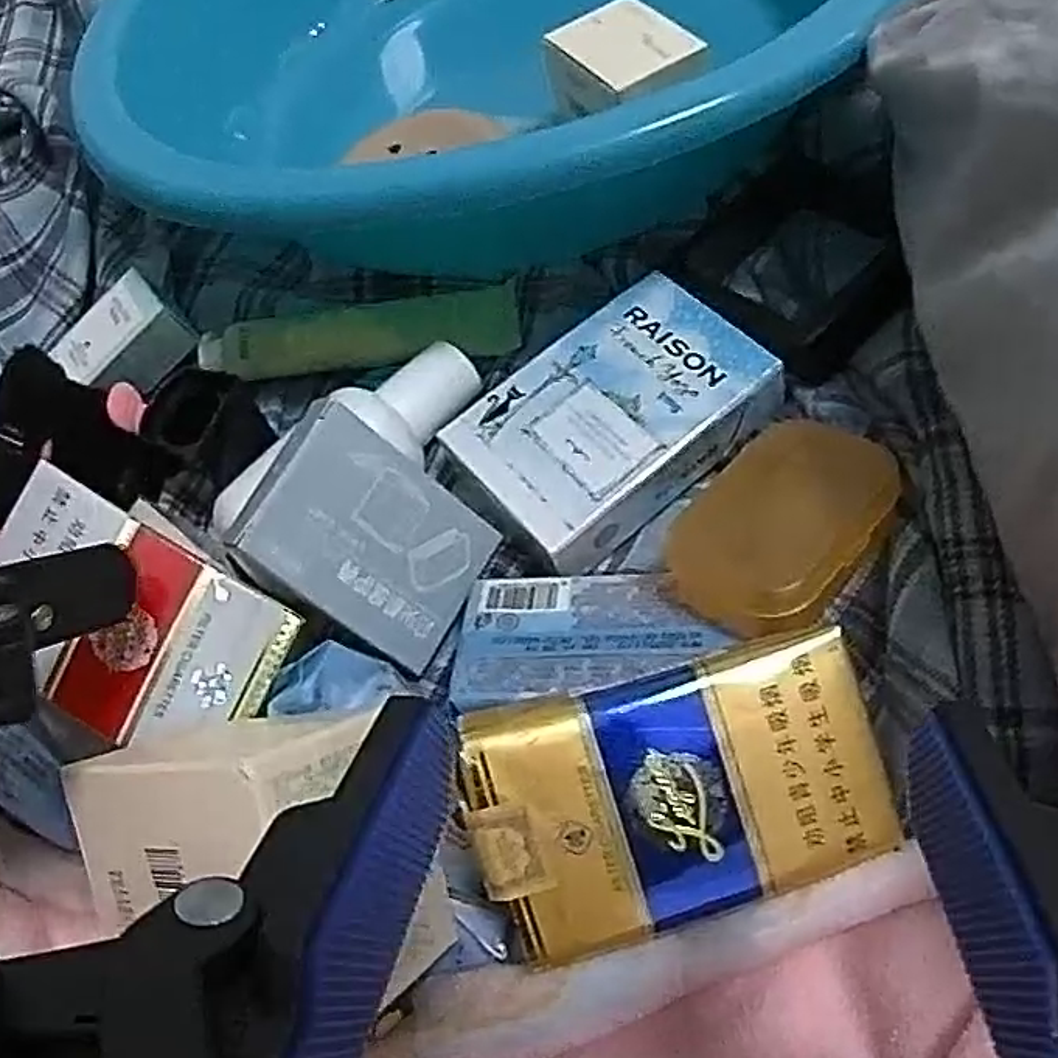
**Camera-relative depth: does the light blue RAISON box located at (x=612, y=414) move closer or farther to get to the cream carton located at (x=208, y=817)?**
closer

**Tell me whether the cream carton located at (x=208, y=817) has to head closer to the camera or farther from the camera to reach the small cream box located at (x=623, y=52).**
farther

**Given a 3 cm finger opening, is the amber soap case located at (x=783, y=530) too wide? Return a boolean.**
true

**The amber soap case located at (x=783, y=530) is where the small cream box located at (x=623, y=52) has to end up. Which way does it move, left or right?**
right

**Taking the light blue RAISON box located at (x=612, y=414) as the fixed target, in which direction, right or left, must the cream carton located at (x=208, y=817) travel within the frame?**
right

